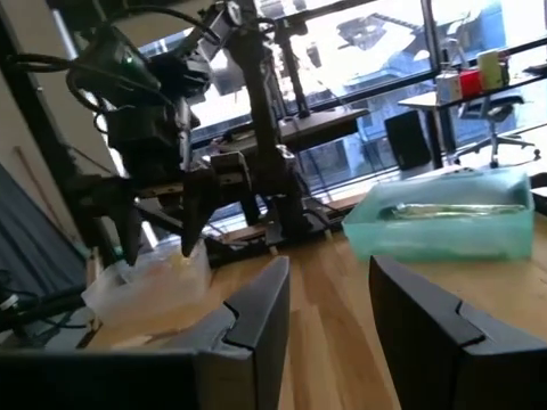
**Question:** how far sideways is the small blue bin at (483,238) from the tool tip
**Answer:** right 22.0 cm

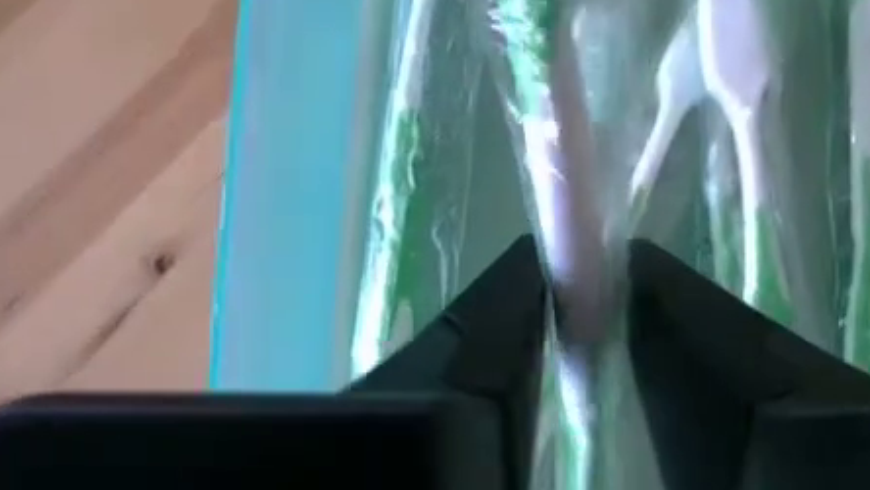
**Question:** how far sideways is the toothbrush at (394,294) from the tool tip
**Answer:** left 4.3 cm

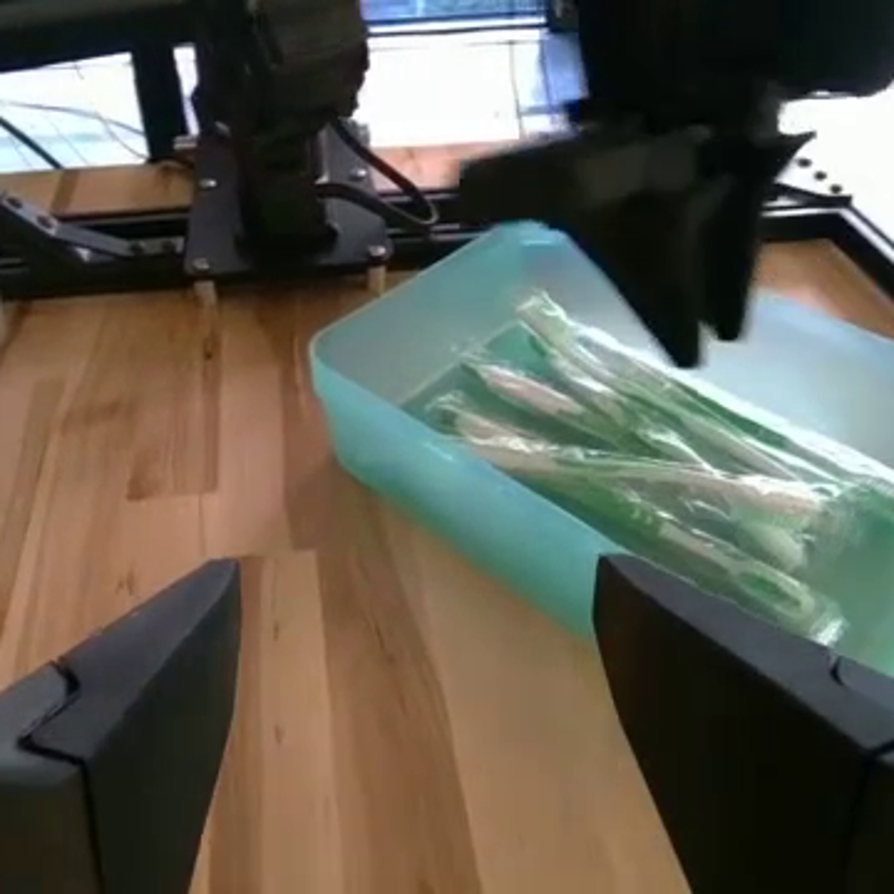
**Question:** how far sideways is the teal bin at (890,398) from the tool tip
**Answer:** right 22.8 cm

